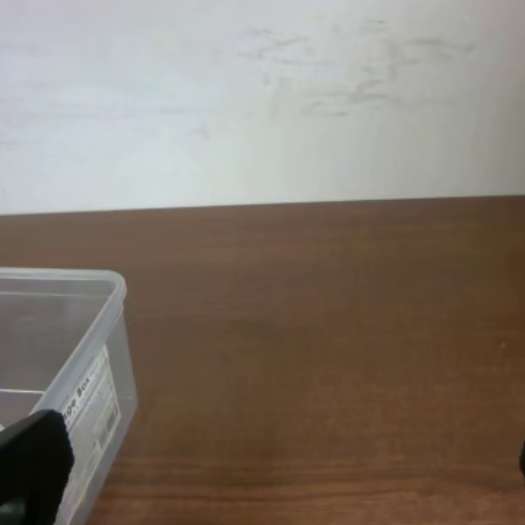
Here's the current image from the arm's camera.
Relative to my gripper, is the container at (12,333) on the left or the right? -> Left.
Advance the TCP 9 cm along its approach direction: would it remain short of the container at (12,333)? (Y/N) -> Y.
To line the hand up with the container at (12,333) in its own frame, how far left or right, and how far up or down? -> Left: 18.6 cm, down: 10.1 cm.
